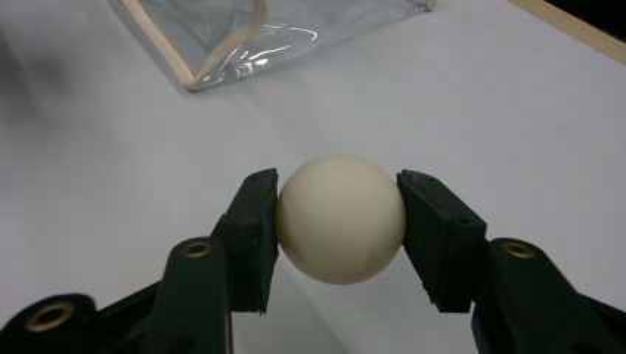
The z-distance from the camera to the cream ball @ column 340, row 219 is 7.0 centimeters.
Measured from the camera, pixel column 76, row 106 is 20.0 centimeters away.
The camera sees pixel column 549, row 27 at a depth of 31.3 centimeters.
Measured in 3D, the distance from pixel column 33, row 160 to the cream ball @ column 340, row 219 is 19.3 centimeters.
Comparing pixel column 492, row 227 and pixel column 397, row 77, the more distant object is pixel column 397, row 77.
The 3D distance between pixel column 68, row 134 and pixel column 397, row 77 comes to 22.3 centimeters.
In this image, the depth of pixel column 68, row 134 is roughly 18.8 centimeters.
